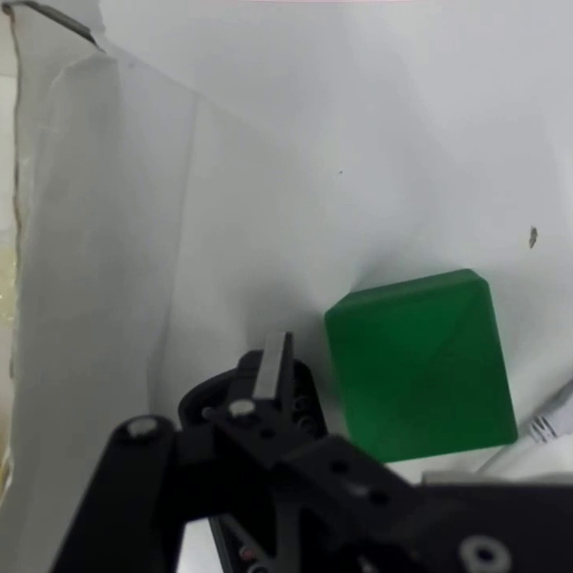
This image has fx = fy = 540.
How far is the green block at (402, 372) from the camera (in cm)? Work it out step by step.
Actual size ≈ 5.3 cm
Endpoints: (337, 386), (502, 353)
Size in pixels = √((502 − 337)² + (386 − 353)²) = 168 px
Distance = focal length × actual size ÷ size in pixels = 540 × 5.3 ÷ 168 = 17.0 cm
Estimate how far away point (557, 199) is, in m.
0.198
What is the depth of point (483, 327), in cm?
16.6
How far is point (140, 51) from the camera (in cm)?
21.8
